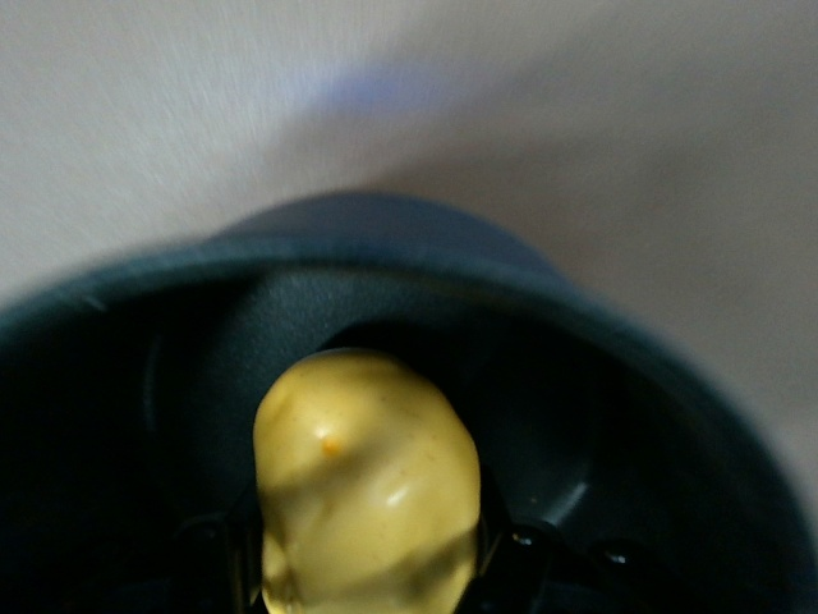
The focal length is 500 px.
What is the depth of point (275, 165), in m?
0.136
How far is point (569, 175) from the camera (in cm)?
13.4
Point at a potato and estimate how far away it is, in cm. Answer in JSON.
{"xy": [367, 480], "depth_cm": 10.2}
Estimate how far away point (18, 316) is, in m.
0.119
